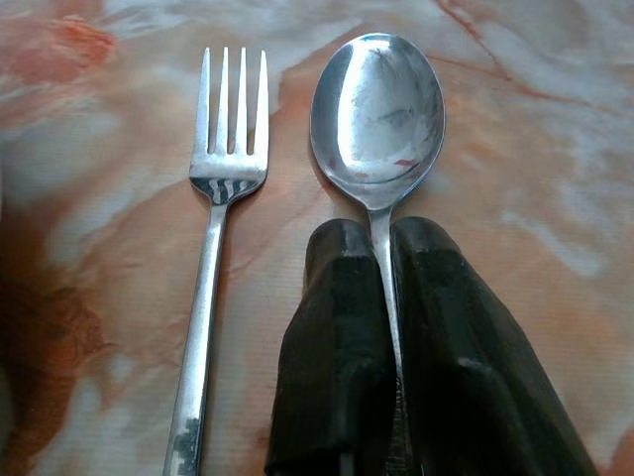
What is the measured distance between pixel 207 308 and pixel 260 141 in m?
0.053

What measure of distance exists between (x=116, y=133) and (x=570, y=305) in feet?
0.450

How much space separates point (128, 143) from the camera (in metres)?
0.119

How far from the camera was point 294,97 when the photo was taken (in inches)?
5.17

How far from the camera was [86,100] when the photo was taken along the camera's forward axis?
128 millimetres

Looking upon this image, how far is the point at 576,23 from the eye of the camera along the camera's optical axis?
0.176 metres

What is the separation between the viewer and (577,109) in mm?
144

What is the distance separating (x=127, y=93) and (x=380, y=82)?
0.273ft

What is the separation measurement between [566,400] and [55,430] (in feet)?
0.355

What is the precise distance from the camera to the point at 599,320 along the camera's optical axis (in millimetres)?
100

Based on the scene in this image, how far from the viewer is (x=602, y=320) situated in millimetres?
100

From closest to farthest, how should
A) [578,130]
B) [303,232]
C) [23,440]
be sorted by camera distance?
[23,440]
[303,232]
[578,130]

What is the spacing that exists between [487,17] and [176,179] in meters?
0.154

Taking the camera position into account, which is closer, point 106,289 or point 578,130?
point 106,289

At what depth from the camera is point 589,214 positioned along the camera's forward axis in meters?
0.118

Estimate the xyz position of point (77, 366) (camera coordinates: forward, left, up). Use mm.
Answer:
(85, 51, -28)

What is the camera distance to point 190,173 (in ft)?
0.367

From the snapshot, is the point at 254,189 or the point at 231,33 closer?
the point at 254,189

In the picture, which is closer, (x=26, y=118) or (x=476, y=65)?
(x=26, y=118)

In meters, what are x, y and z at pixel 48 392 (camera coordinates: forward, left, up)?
(0.082, 0.056, -0.032)

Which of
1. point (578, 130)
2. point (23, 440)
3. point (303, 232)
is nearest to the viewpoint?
point (23, 440)

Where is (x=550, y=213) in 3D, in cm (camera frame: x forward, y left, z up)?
(11.7, -6.9, 0.7)

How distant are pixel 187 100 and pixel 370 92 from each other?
0.060 meters
